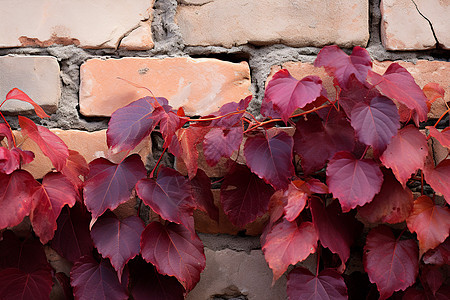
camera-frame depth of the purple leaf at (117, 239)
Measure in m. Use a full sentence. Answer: The estimated depth of the purple leaf at (117, 239) from the camera is 0.813 meters.
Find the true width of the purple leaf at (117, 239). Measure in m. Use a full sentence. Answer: The estimated width of the purple leaf at (117, 239) is 0.061 meters.
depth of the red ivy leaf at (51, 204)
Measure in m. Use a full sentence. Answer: In camera coordinates, the red ivy leaf at (51, 204) has a depth of 0.790 meters.
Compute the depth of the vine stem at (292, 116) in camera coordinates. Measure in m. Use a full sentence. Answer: Measured from the camera, the vine stem at (292, 116) is 0.856 meters away.
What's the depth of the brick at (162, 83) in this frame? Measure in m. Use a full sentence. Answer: The camera is separated from the brick at (162, 83) by 0.921 meters.
